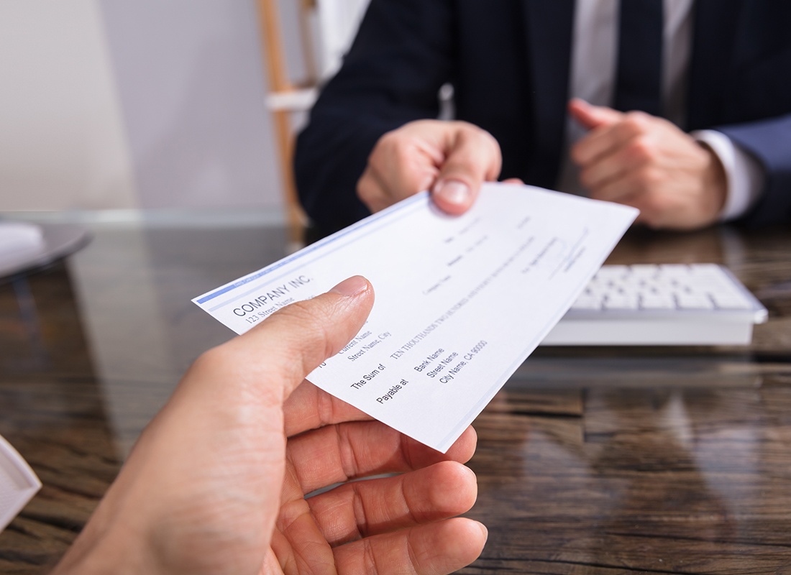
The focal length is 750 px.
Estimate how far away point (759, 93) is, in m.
0.743
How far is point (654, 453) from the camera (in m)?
0.344
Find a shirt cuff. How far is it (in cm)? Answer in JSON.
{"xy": [735, 173], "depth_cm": 63.4}
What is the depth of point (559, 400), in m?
0.387
